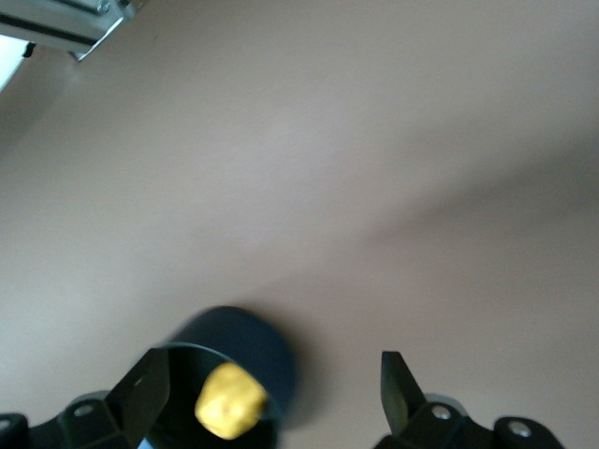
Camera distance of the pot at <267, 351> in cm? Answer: Depth: 36.6 cm.
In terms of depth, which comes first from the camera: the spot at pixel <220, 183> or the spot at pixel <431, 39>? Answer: The spot at pixel <431, 39> is nearer.
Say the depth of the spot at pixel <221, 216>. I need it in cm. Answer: About 38.1 cm from the camera.
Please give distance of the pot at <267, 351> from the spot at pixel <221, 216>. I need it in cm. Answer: About 14.6 cm apart.
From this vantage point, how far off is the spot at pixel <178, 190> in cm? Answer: Somewhere near 38.7 cm.
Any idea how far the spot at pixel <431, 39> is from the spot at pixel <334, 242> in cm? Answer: Estimated: 19.4 cm.
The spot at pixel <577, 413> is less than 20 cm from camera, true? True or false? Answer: False.
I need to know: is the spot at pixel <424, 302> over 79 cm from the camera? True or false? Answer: False.
